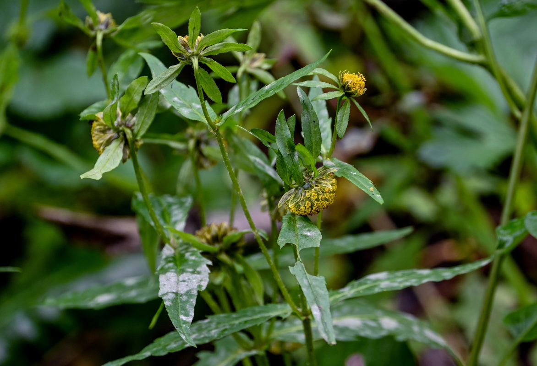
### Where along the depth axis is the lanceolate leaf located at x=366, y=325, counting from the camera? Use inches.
Approx. 10.8 in.

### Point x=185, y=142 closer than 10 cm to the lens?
No.

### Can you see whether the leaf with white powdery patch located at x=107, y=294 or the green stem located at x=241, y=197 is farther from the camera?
The leaf with white powdery patch.

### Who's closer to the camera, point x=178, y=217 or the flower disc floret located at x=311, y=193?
The flower disc floret located at x=311, y=193.

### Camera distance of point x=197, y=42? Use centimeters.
Approx. 19.3 cm.

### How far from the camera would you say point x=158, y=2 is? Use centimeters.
Approx. 28.4 cm.

